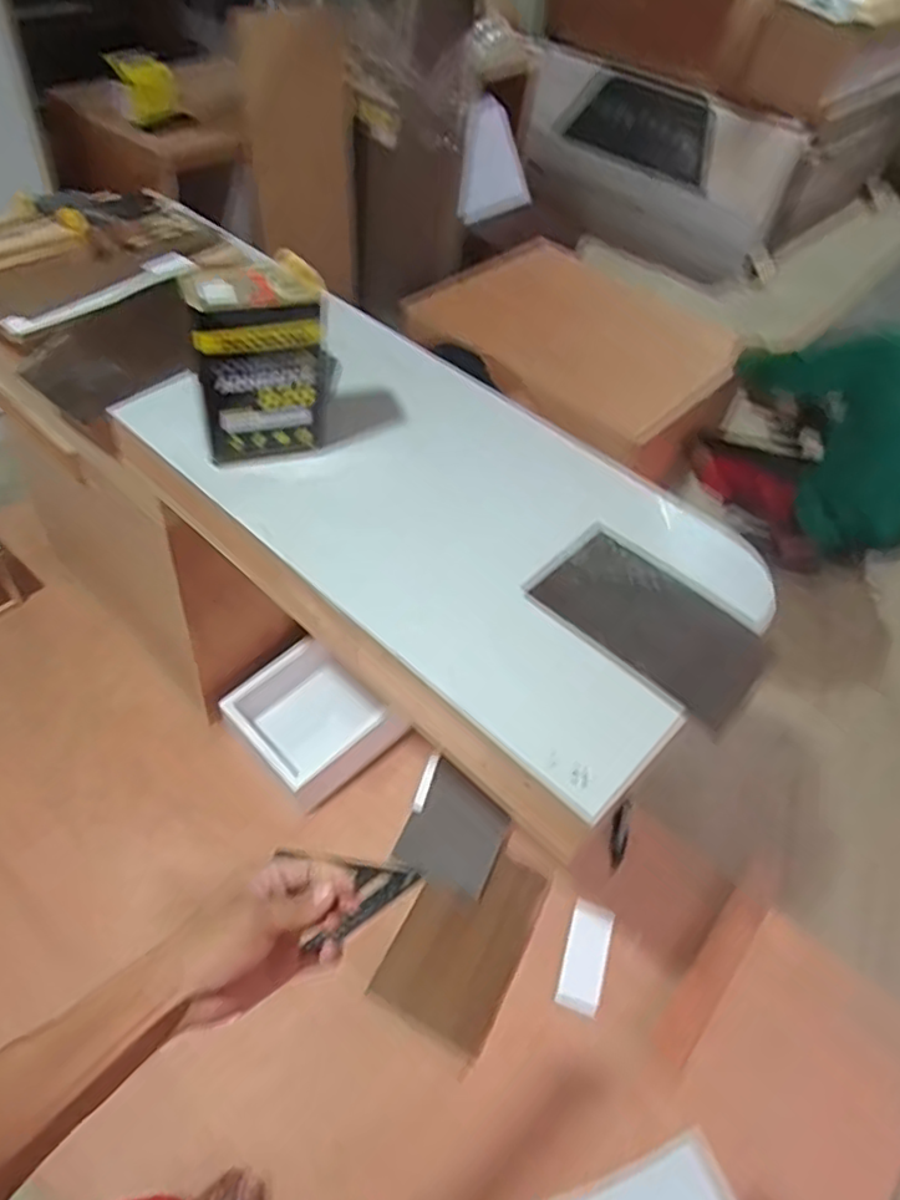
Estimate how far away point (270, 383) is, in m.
0.98
